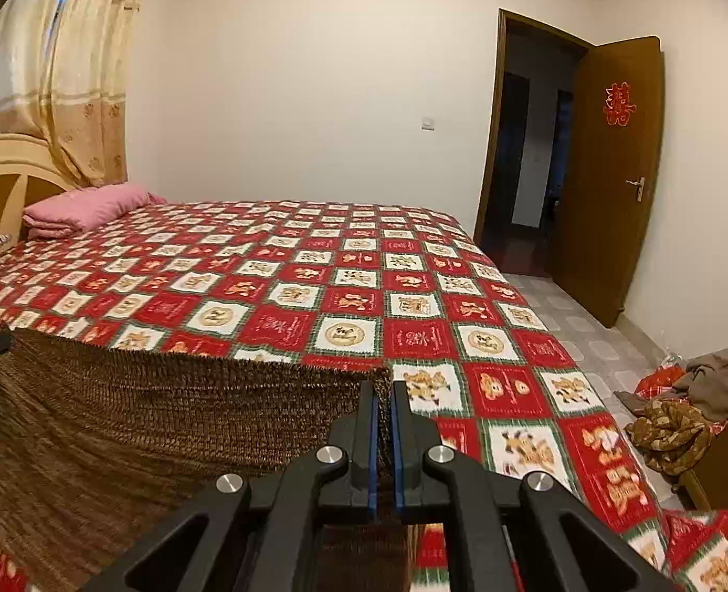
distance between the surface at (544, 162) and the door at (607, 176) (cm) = 197
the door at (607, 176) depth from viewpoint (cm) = 160
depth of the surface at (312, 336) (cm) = 40
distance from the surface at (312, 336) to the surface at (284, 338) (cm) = 4
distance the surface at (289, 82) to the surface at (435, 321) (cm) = 190
